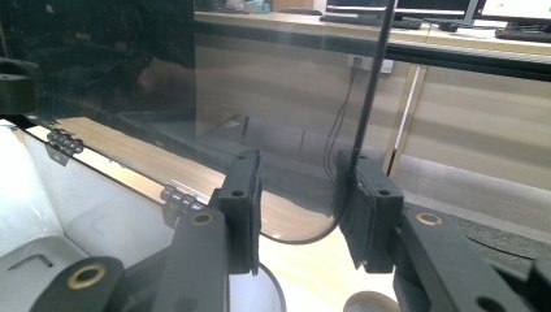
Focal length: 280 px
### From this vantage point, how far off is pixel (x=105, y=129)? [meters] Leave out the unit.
0.174

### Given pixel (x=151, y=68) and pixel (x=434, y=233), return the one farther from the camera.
pixel (x=151, y=68)

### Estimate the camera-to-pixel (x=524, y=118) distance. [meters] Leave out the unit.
0.981

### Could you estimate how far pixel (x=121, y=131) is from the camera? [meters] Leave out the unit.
0.168

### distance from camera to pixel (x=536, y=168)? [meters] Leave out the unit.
1.031

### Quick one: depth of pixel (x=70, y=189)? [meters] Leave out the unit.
0.180

